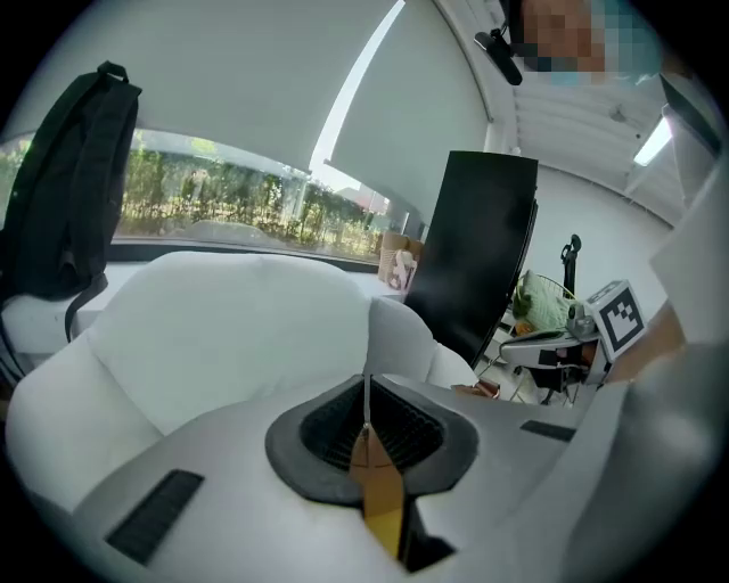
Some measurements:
<question>What's farther from the viewpoint: pixel <248, 216> or pixel <512, 241>?</question>
<answer>Pixel <248, 216></answer>
<question>depth check: pixel <395, 319> vs pixel <426, 221>, which is farther</question>
<answer>Pixel <426, 221></answer>
<question>What distance separates pixel <484, 216> from the camera? Report lengths in metres.</question>
<answer>Approximately 0.502 m</answer>
<question>What's the depth of pixel <293, 218> in this frame? Report lengths in metres.</question>
<answer>Approximately 0.690 m</answer>
<question>Estimate, in the real 3D scene, the distance from pixel <293, 218> to pixel <512, 241>. Report lengths in metres.</question>
<answer>Approximately 0.845 m</answer>
<question>What's the spatial distance between pixel <248, 216> and pixel <250, 186>? Report lengths in metres.</question>
<answer>Approximately 0.119 m</answer>
<question>Estimate how far pixel <395, 319> lies from pixel <426, 221> in the physical scene. Report lengths in metres.</question>
<answer>Approximately 0.875 m</answer>
<question>What's the camera depth reading for pixel <250, 186>? Report lengths in metres.</question>
<answer>Approximately 0.522 m</answer>
